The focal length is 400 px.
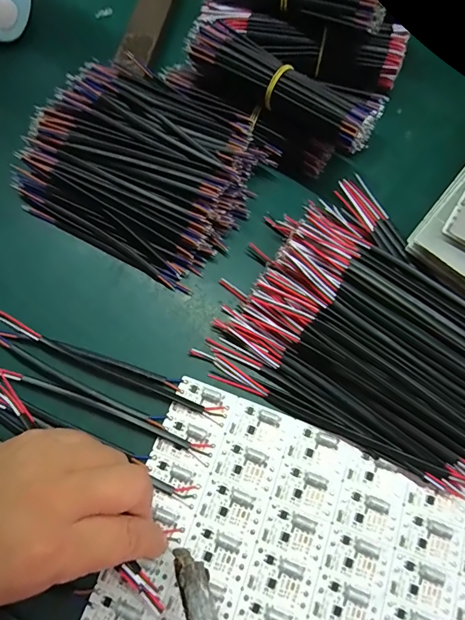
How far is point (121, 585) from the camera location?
0.229 metres

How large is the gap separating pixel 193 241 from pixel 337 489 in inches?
7.47

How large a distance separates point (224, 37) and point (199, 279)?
17.2cm

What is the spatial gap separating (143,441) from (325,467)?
119 mm

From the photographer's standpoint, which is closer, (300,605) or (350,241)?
(300,605)

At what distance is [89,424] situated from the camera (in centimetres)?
25.7

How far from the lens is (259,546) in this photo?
0.786 feet

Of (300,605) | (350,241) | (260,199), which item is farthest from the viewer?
(260,199)

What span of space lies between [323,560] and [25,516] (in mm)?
170

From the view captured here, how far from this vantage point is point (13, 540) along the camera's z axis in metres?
0.177

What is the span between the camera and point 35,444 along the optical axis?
213mm

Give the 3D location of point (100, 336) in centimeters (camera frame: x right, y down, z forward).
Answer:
(-9.2, 1.8, 27.5)

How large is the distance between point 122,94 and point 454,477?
350 millimetres

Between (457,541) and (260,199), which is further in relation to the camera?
(260,199)

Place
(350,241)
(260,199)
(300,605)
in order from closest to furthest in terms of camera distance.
(300,605) → (350,241) → (260,199)

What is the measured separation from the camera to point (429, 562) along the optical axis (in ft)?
0.790

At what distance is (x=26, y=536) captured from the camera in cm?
17.7

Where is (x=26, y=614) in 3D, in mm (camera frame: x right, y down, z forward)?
(-115, 169, 221)

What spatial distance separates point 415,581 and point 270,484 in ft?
0.330

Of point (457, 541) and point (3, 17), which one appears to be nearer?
point (457, 541)

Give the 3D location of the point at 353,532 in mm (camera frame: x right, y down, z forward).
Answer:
(75, 137, 245)

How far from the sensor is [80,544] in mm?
183

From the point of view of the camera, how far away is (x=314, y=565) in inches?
9.38
